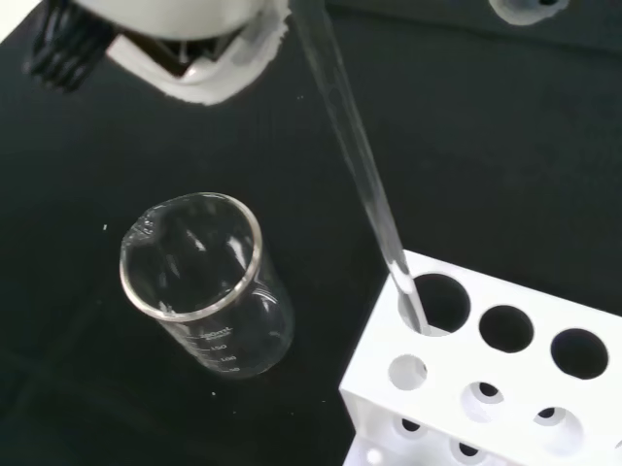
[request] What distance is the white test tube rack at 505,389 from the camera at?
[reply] 23.0 cm
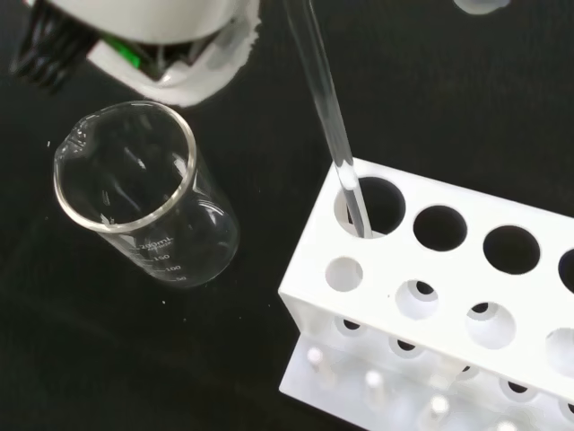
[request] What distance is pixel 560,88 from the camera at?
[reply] 34.0 cm
